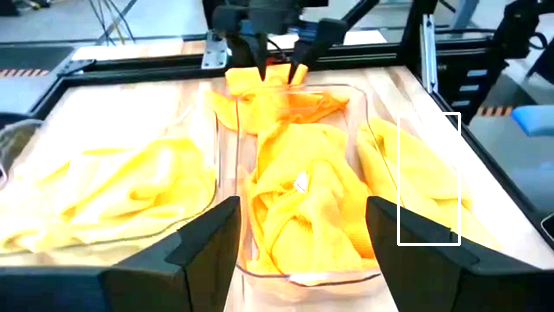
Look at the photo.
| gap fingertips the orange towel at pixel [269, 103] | 34.0 cm |
